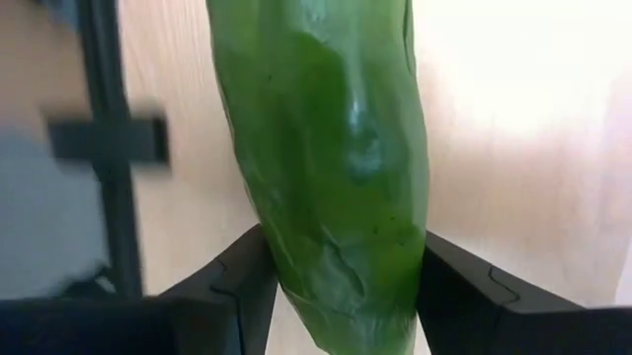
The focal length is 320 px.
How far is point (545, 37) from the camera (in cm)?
9.7
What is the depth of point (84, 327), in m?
0.034
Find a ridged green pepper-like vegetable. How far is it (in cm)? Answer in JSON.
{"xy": [314, 57], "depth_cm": 5.7}
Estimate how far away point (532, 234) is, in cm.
11.1
